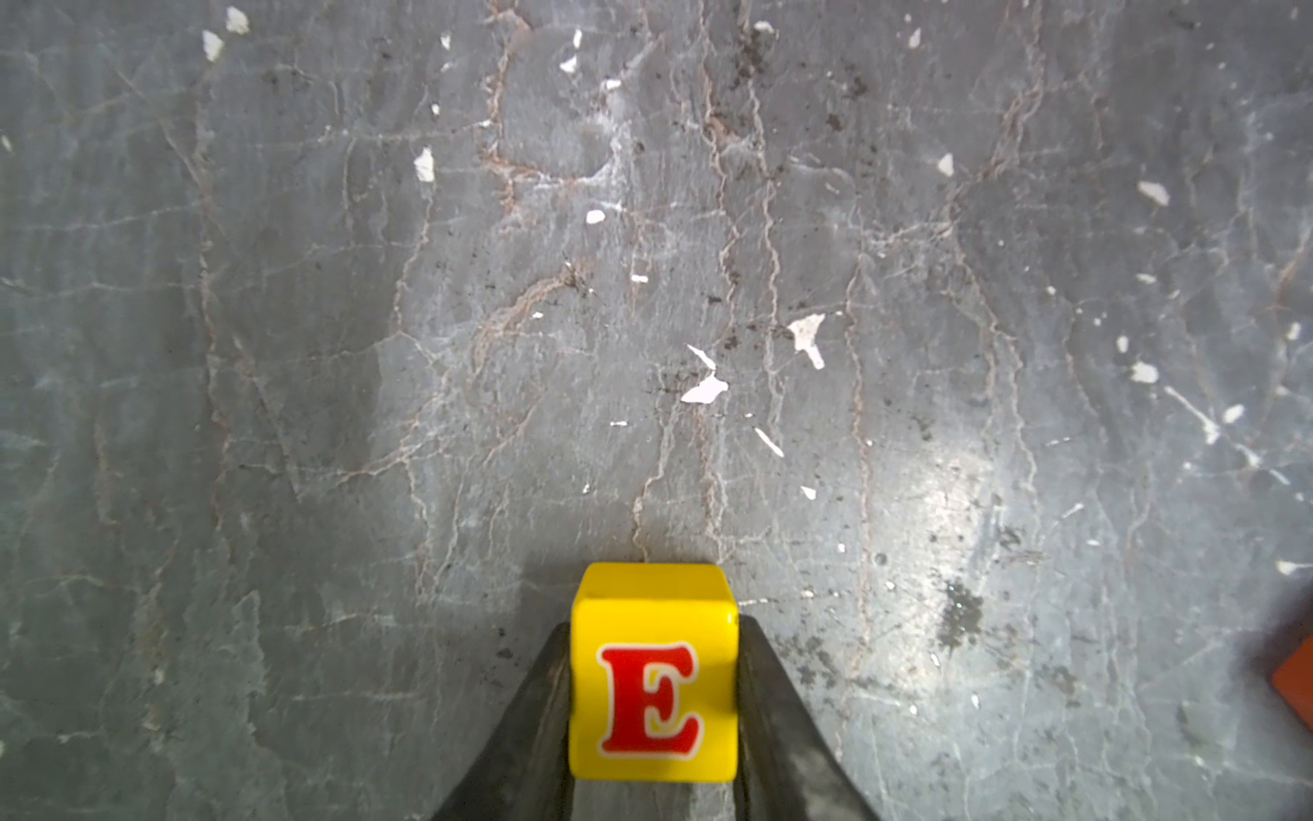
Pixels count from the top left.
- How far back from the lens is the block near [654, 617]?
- about 7.6 centimetres
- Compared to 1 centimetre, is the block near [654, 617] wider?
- yes
